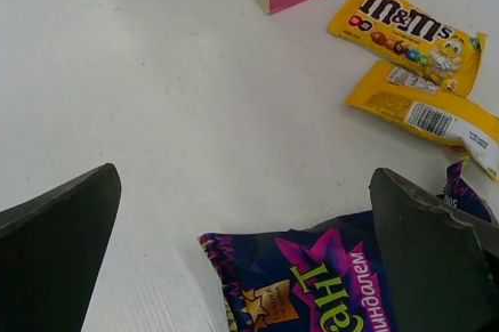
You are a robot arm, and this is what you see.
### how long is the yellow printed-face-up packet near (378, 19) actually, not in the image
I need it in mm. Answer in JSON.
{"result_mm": 128}

